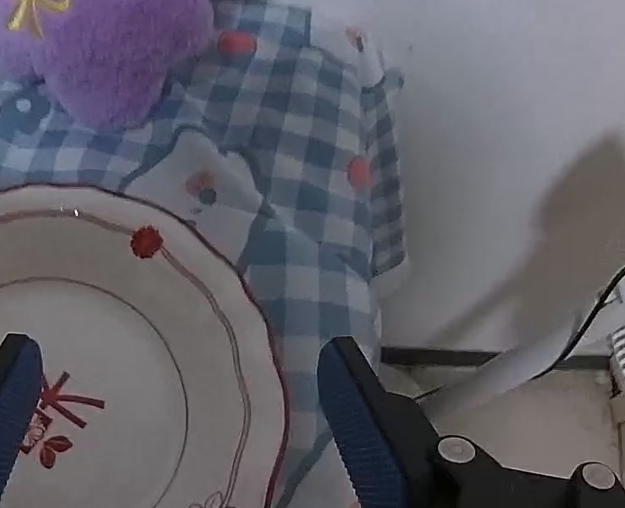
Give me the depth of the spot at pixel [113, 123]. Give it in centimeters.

Maybe 24.2 centimeters.

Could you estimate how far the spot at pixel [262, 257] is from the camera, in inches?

About 8.6 inches from the camera.

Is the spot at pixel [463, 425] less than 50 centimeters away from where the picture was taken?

No

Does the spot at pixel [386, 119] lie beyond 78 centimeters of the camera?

No

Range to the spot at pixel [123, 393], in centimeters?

Its depth is about 18.4 centimeters.

